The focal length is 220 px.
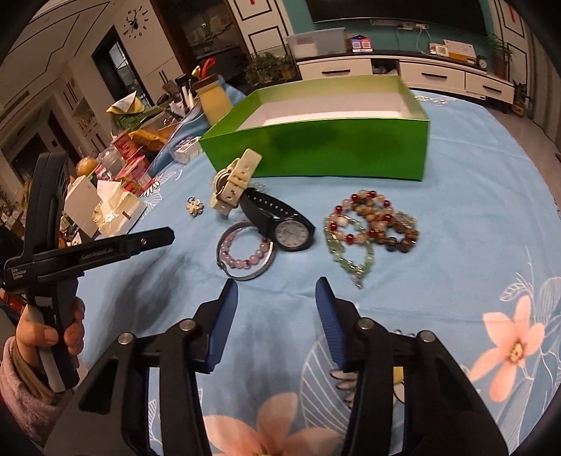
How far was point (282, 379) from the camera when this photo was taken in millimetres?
123

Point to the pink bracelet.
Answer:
[252,256]

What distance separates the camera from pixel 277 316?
0.512 ft

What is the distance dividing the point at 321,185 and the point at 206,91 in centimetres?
36.3

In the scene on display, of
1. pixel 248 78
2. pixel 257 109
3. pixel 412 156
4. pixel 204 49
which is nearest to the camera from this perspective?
pixel 412 156

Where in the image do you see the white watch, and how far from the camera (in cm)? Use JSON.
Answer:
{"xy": [233, 186], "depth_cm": 21.1}

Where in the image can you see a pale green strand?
(351, 253)

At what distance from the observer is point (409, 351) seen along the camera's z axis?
0.061 meters

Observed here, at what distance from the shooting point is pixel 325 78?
0.305 meters

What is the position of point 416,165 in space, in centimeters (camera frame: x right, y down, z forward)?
(14.4, -6.5, 18.4)

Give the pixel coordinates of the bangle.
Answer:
[245, 274]

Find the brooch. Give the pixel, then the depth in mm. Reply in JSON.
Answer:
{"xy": [195, 207], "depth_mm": 267}

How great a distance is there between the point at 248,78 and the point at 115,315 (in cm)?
209.5

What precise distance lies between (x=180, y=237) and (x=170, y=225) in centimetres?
4.1

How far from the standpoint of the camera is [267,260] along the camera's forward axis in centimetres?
19.0

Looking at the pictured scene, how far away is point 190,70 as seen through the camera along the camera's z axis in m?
1.957

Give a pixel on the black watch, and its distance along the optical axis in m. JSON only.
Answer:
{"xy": [291, 232], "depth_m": 0.180}

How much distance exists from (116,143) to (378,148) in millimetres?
559

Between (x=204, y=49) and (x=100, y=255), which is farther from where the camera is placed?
(x=204, y=49)

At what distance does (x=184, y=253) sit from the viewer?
0.232 m

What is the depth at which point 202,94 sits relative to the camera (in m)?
0.397

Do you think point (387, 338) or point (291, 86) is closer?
point (387, 338)

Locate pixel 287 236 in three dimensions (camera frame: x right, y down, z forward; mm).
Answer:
(9, 7, 183)
